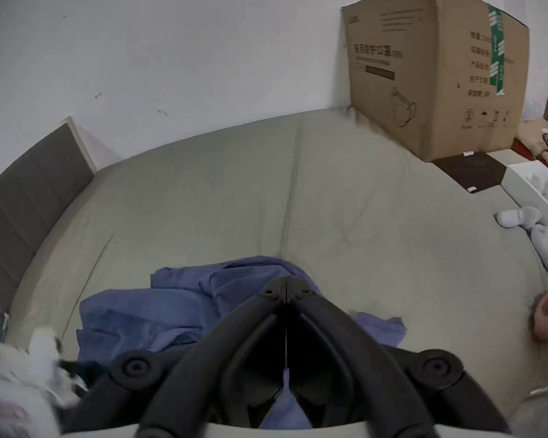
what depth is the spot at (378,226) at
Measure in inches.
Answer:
14.9
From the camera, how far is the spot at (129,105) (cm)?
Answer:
80.4
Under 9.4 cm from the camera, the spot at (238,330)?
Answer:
yes
